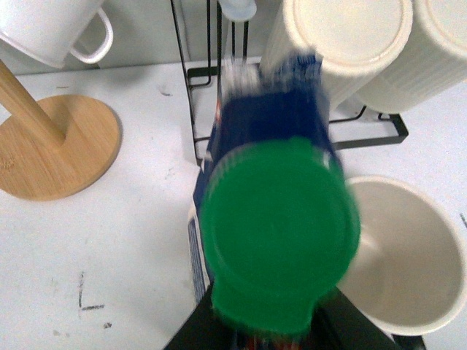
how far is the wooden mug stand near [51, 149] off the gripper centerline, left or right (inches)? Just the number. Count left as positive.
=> 7.4
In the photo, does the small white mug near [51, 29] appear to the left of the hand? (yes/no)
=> Yes.
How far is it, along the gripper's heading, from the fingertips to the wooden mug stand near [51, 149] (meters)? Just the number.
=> 0.183
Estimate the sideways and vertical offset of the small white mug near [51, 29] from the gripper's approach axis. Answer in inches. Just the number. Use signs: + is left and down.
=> (5.1, -2.4)
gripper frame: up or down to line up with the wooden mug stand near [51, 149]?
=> down
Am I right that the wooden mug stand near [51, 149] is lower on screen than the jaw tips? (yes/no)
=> No.
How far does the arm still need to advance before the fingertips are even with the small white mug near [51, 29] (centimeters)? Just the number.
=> 14.0
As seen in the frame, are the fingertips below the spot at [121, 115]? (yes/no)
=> Yes.
